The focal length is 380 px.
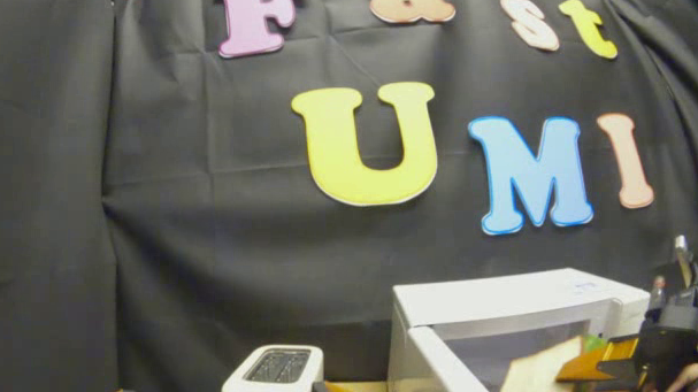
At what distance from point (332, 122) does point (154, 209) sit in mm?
504

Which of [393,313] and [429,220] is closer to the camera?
[393,313]

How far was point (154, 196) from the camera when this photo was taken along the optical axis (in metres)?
0.806

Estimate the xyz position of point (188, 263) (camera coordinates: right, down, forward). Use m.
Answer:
(-0.373, 0.182, 0.787)

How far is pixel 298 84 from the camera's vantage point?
924mm

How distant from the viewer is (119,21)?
0.947 meters

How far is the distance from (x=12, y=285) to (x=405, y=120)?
96.1 centimetres

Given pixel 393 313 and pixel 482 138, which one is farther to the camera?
pixel 482 138

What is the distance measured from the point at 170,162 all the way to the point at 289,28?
57.3 centimetres

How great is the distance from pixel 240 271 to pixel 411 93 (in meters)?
0.661

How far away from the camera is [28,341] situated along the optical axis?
43.1 centimetres

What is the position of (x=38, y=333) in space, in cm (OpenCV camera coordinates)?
(-56.5, 30.2, 46.2)

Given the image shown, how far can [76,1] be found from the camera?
0.741 metres

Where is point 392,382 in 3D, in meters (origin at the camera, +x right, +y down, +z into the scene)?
(0.109, 0.380, 0.609)

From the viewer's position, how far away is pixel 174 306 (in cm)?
77.4

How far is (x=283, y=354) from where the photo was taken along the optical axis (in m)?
0.587

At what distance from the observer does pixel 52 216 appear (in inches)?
22.68

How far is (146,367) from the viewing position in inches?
29.71

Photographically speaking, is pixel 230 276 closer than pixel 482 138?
Yes

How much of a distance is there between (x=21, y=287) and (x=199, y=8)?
106.5 centimetres

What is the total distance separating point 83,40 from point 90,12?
16.4 centimetres
